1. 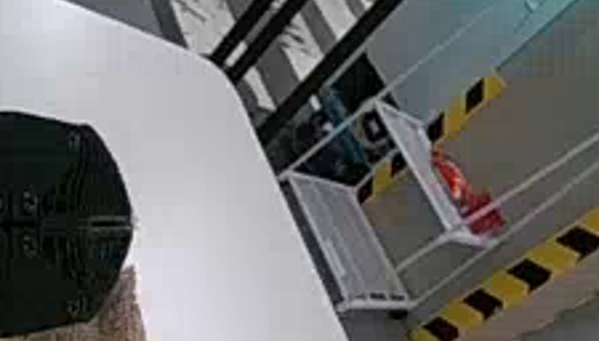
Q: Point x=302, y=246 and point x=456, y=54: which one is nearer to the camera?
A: Point x=302, y=246
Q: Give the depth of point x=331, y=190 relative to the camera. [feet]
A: 7.2 feet
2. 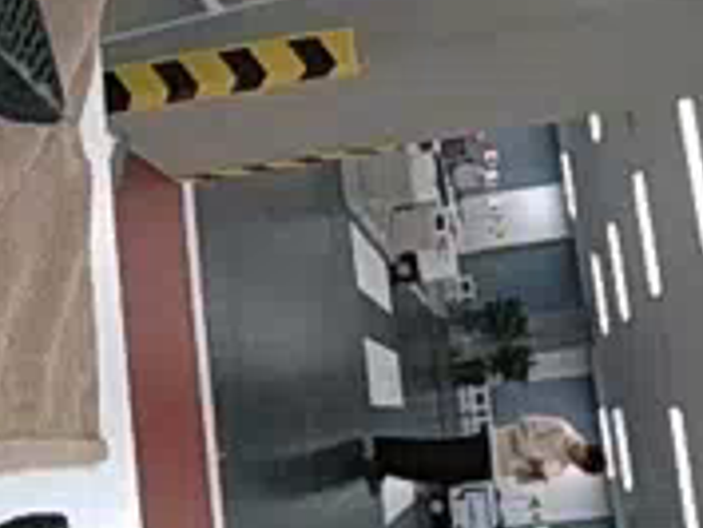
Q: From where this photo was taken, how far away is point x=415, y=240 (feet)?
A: 29.9 feet
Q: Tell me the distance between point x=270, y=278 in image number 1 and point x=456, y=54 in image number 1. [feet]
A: 6.4 feet
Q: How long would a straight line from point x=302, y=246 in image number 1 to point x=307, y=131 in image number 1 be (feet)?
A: 7.0 feet
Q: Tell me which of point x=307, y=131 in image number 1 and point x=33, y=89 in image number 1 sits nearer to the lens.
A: Point x=33, y=89 in image number 1
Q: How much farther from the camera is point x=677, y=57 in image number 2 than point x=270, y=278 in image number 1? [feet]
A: 6.9 feet
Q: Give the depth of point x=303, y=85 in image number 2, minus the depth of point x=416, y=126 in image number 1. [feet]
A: 1.3 feet
